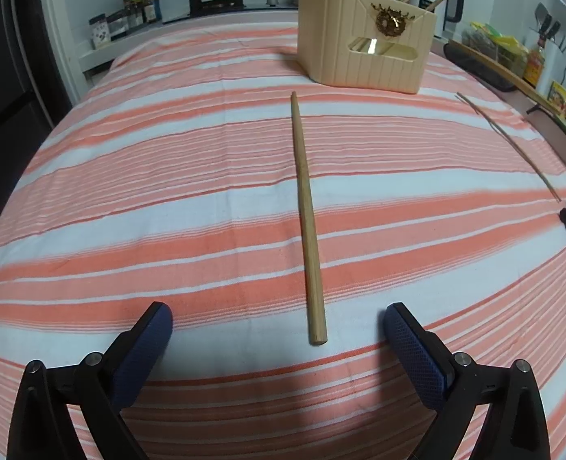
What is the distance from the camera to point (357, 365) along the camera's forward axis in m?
0.095

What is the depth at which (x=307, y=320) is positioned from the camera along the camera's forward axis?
108 mm

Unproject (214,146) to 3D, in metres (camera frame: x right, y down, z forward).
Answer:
(-0.052, -0.064, 0.181)

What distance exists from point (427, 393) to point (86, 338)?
15.6 centimetres

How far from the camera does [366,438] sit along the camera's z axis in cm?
7.4

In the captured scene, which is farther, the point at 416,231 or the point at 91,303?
the point at 416,231

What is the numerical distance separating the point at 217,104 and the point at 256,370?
9.15 inches

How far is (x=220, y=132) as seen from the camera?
0.630 ft

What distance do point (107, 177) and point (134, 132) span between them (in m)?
0.063

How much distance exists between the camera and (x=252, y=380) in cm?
9.1

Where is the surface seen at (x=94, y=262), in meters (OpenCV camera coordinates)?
(-0.114, 0.019, 0.120)

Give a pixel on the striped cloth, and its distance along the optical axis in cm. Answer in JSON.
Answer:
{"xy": [158, 209], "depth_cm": 14.4}

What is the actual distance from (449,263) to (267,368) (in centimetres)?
11.5

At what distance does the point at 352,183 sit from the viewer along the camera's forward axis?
0.523ft

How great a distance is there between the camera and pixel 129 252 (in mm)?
126

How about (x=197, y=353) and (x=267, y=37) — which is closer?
(x=197, y=353)

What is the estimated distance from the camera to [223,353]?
3.84 inches

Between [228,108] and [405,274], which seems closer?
[405,274]
